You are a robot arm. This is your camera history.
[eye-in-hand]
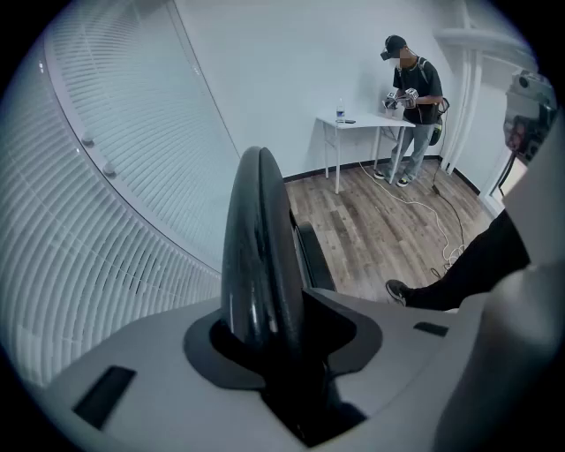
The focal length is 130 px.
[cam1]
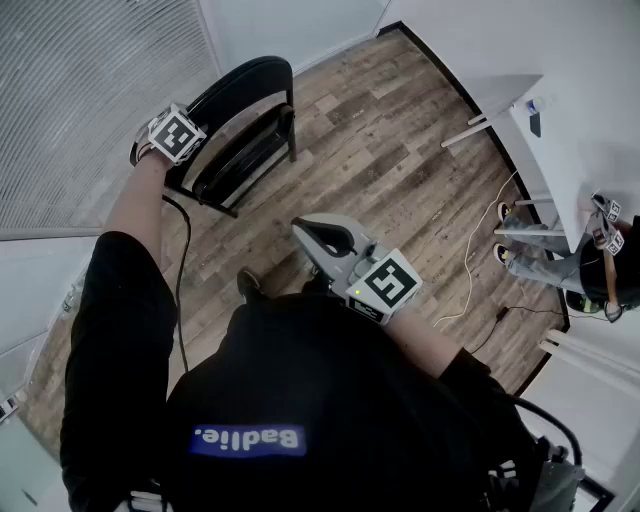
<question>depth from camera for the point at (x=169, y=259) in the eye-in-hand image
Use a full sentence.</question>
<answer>From the lens, the point at (x=169, y=259) in the eye-in-hand image is about 0.368 m away.</answer>
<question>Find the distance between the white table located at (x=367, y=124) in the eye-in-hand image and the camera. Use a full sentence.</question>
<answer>The distance between the lens and the white table located at (x=367, y=124) in the eye-in-hand image is 0.830 m.</answer>
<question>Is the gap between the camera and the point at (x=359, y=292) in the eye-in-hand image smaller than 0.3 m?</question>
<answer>no</answer>
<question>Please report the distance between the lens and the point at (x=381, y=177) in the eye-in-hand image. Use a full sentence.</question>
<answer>The distance between the lens and the point at (x=381, y=177) in the eye-in-hand image is 1.475 m.</answer>
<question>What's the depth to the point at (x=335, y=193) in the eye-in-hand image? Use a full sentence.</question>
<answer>Measured from the camera, the point at (x=335, y=193) in the eye-in-hand image is 1.497 m away.</answer>
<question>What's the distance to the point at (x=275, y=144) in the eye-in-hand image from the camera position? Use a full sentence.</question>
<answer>The estimated depth of the point at (x=275, y=144) in the eye-in-hand image from the camera is 1.402 m.</answer>
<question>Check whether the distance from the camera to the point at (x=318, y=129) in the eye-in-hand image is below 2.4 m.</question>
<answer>yes</answer>
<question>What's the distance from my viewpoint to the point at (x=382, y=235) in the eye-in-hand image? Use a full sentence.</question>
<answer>The point at (x=382, y=235) in the eye-in-hand image lies at roughly 1.032 m from the camera.</answer>
